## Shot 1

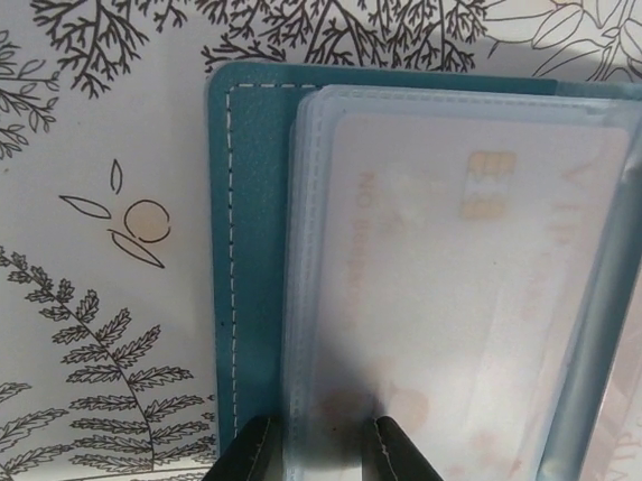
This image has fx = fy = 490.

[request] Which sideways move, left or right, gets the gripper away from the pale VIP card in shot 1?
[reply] left
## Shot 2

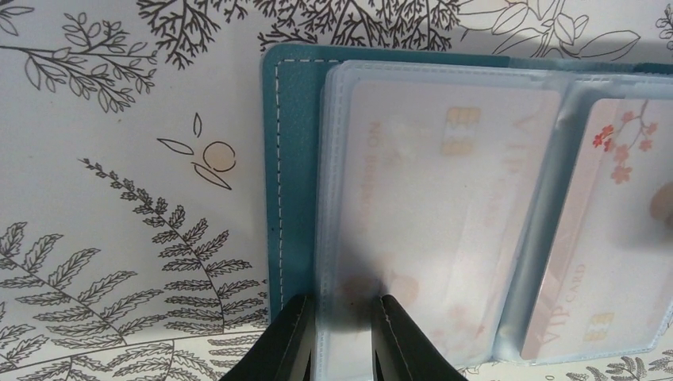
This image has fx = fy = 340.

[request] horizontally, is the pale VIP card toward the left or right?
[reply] right
